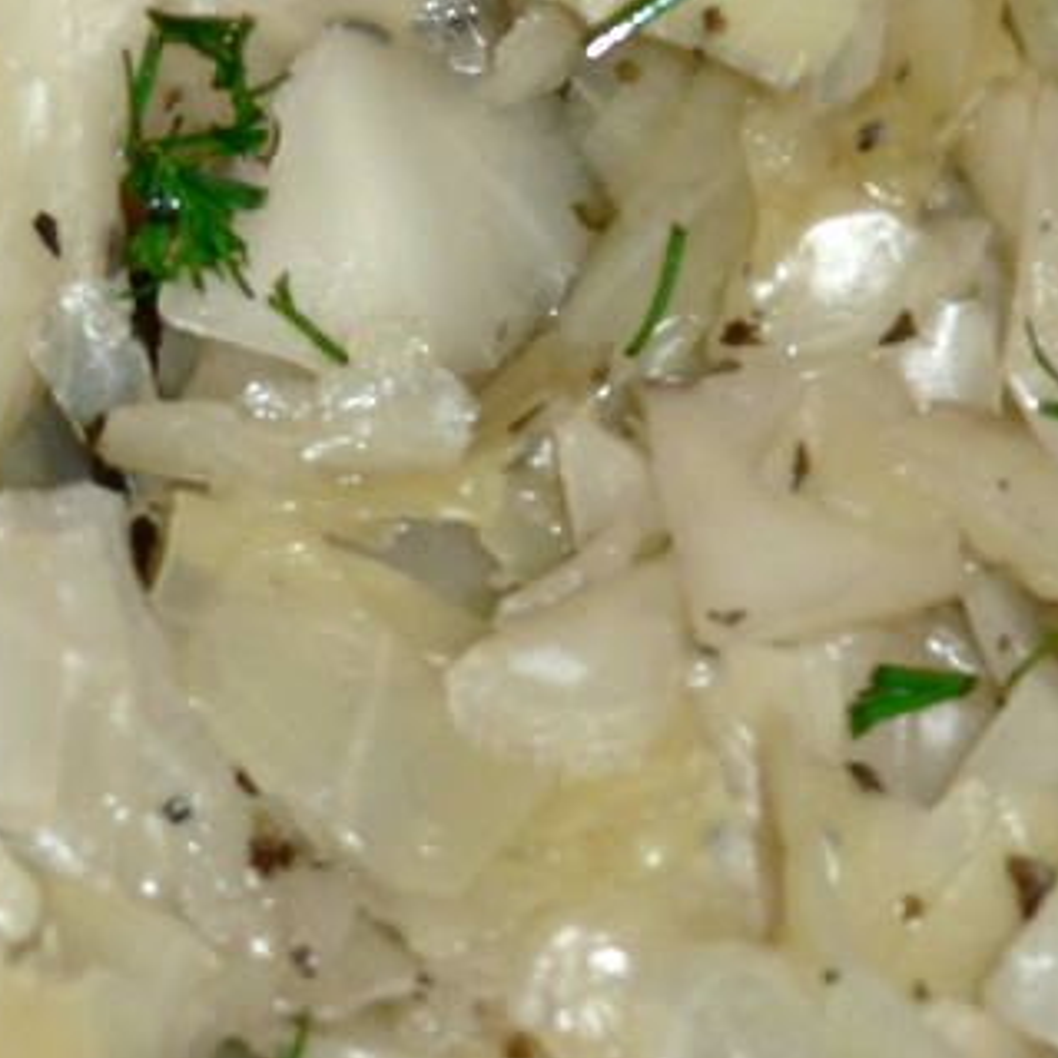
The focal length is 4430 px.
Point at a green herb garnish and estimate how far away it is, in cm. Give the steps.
Position in the image: (194, 157)
Edge pixels: (184, 276), (207, 14)
Size in the image = sqrt((207 - 184)^2 + (276 - 14)^2) = 263 px
True size: about 2.0 cm
Depth = focal length * true size / size in the image = 4430 * 2.0 / 263 = 33.7 cm
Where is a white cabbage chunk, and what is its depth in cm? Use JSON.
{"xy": [8, 114], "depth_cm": 33.8}
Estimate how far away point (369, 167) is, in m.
0.341
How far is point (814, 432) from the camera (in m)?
0.340
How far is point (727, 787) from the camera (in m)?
0.330
